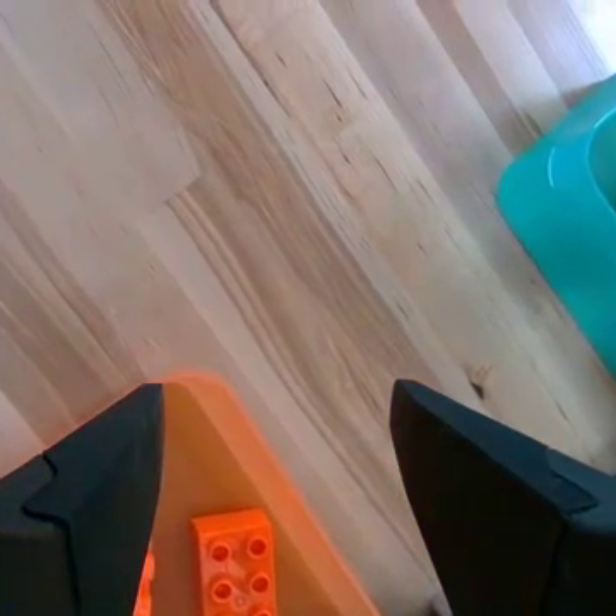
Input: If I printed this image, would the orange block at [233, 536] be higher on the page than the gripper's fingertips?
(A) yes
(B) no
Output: B
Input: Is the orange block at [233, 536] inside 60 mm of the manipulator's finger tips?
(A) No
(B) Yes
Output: A
